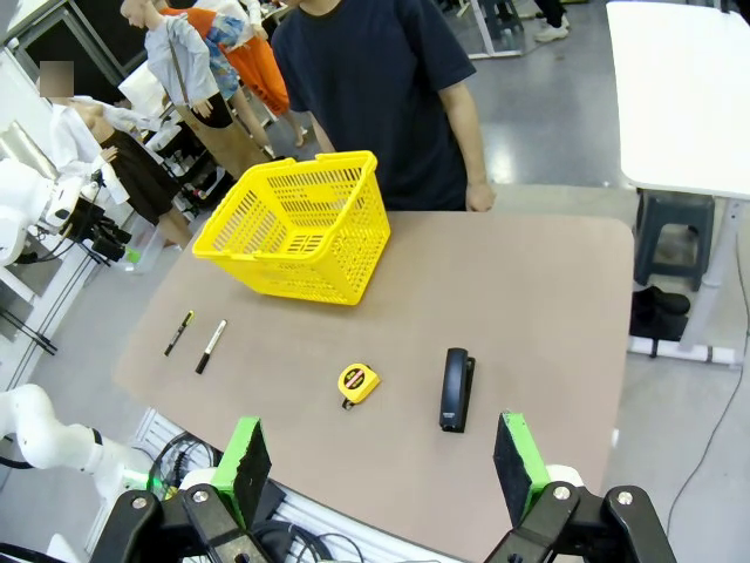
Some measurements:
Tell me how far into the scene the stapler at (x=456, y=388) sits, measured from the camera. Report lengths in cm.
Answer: 57.5
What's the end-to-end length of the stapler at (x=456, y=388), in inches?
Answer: 4.7
